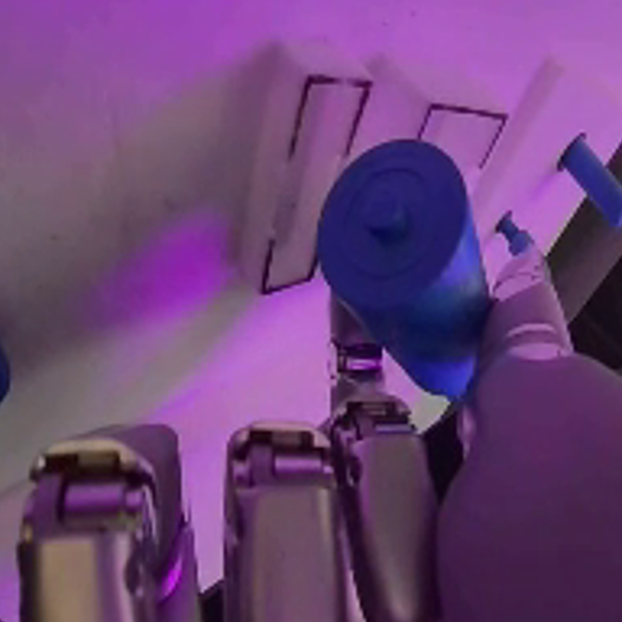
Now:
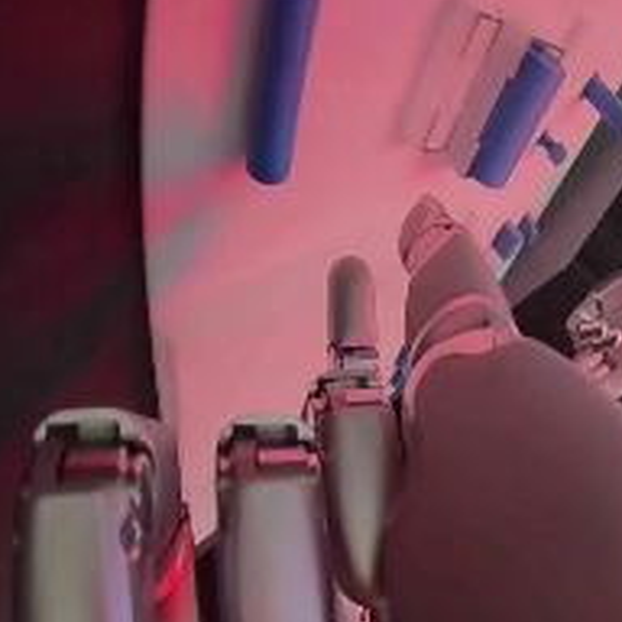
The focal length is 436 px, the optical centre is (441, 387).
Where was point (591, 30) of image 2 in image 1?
[567, 81]
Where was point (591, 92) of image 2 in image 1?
[572, 160]
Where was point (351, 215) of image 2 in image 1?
[188, 382]
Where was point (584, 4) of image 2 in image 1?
[555, 47]
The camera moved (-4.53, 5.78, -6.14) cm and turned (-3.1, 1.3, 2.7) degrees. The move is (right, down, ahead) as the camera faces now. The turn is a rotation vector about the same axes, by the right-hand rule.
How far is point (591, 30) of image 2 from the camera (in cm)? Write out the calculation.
Same point in image 1: (567, 81)
Lens distortion: too large to triangulate
Depth by eye ~ 22.8 cm
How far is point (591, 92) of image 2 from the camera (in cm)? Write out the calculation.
Same point in image 1: (572, 160)
Lens distortion: too large to triangulate
Depth by eye ~ 26.4 cm
